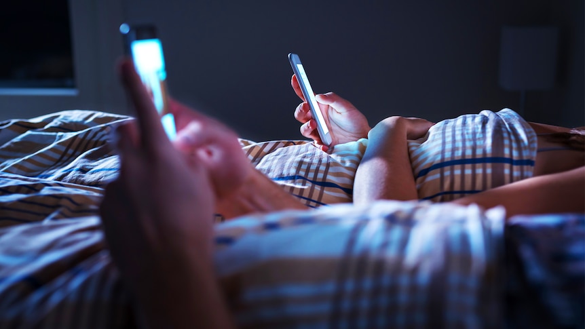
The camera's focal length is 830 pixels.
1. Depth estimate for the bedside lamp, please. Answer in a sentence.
In this image, the depth of the bedside lamp is roughly 299 centimeters.
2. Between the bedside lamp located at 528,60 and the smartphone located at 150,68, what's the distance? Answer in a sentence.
In the real scene, the bedside lamp located at 528,60 and the smartphone located at 150,68 are separated by 226 centimeters, point to point.
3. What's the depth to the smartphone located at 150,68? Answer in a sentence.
Along the camera's viewing axis, the smartphone located at 150,68 is 99 centimeters out.
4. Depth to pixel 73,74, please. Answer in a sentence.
Relative to the camera, pixel 73,74 sits at a depth of 362 centimeters.
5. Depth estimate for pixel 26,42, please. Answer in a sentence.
The distance from the camera to pixel 26,42 is 360 centimeters.
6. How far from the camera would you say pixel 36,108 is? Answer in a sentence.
The z-distance from the camera to pixel 36,108 is 358 centimeters.
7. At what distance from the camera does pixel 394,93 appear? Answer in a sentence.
Along the camera's viewing axis, pixel 394,93 is 348 centimeters out.
